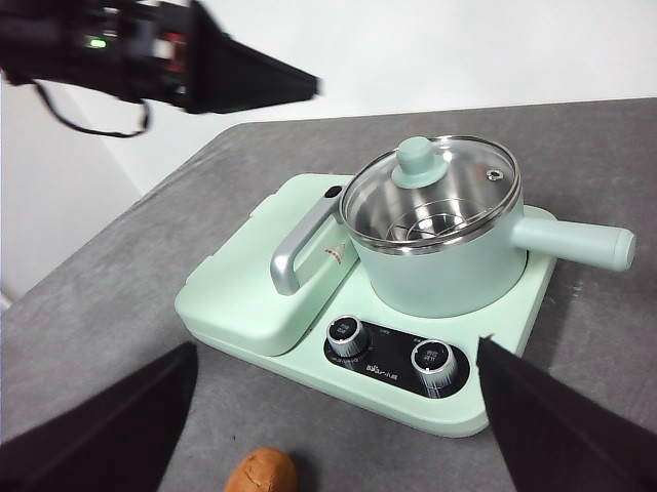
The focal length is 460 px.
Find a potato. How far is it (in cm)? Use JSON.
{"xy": [268, 470], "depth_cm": 36.7}
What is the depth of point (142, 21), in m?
0.28
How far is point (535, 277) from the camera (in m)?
0.41
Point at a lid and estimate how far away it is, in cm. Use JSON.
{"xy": [434, 192], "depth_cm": 38.9}
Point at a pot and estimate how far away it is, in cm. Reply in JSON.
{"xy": [441, 233], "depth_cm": 37.1}
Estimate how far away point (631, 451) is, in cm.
7.1
